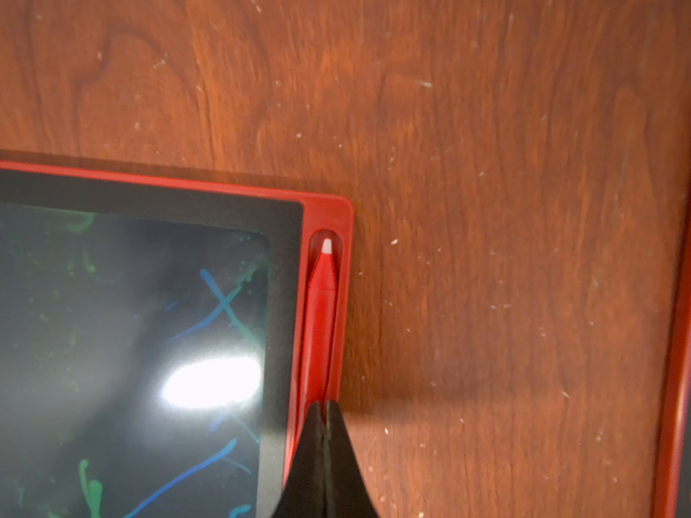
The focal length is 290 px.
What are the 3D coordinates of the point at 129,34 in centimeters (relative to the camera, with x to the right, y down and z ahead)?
(-6.0, -5.8, 7.6)

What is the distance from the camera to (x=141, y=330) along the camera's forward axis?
3.53 inches

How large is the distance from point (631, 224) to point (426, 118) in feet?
0.226

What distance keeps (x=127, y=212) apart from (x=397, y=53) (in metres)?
0.089

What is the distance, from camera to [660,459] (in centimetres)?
10.8

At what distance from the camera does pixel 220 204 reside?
8.3 cm

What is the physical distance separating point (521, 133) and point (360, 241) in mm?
54

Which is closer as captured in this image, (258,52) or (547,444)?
(258,52)

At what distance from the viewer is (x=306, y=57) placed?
0.079 metres

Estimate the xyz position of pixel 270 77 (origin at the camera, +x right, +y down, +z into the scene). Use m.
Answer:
(-0.021, -0.048, 0.080)

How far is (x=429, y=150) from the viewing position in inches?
3.37

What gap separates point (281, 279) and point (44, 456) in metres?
0.107

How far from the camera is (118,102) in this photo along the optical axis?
0.079 metres

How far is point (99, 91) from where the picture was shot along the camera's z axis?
78 millimetres

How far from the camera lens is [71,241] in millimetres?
84

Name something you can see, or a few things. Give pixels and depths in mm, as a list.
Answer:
- red stylus [320,314]: 89 mm
- writing tablet [105,336]: 90 mm
